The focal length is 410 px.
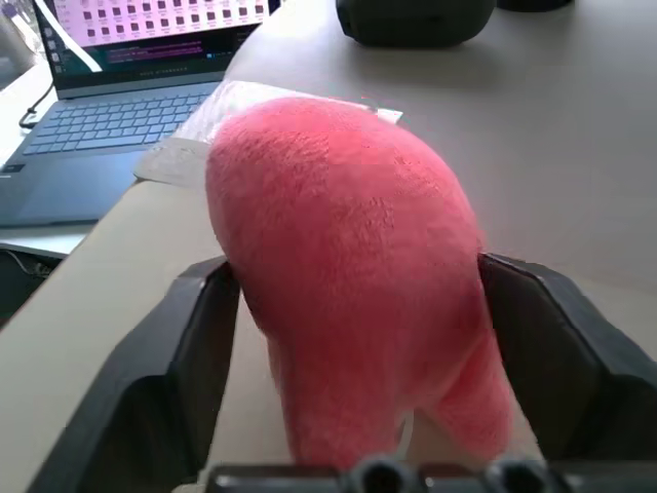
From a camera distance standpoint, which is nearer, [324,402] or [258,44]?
[324,402]

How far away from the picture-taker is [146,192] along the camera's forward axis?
0.196 m

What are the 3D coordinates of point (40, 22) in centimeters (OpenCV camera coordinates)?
(-36.7, -29.1, 51.3)

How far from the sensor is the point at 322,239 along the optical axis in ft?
0.269

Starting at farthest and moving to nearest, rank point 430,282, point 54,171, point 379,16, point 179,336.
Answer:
1. point 54,171
2. point 379,16
3. point 430,282
4. point 179,336

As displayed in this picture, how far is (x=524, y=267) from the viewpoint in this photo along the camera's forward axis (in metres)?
0.085

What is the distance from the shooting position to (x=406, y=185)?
0.286 feet

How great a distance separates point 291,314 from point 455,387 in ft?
0.155

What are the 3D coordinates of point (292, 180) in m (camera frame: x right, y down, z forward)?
(-0.007, -0.014, 0.083)

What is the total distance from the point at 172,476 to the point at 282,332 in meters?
0.032

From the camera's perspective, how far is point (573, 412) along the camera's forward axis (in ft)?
0.220

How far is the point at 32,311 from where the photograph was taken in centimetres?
15.9

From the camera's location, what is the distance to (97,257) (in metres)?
0.173

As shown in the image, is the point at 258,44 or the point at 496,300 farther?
the point at 258,44

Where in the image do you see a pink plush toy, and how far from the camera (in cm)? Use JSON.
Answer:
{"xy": [349, 258], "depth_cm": 8.1}

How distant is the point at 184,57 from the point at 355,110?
492mm

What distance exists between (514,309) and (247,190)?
2.44 inches

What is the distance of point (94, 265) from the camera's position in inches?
6.70
